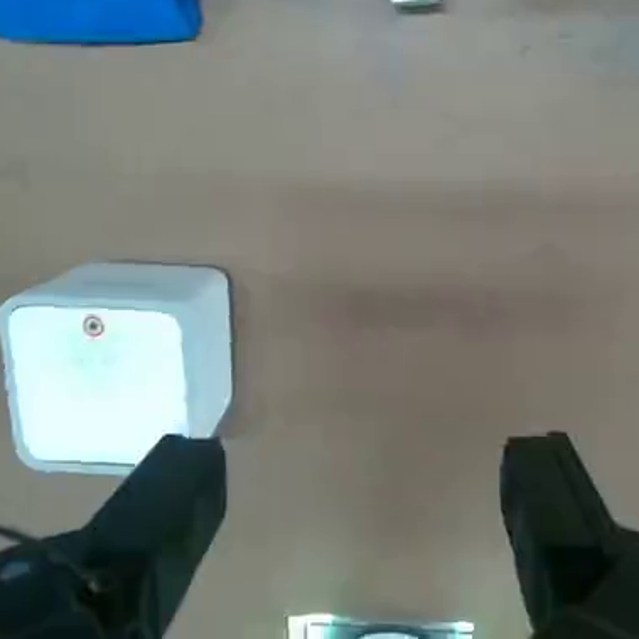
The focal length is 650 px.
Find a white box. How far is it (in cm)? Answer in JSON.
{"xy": [118, 348], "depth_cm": 49.3}
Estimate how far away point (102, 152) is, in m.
0.57
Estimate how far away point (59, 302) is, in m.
0.49
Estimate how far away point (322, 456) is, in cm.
64.5
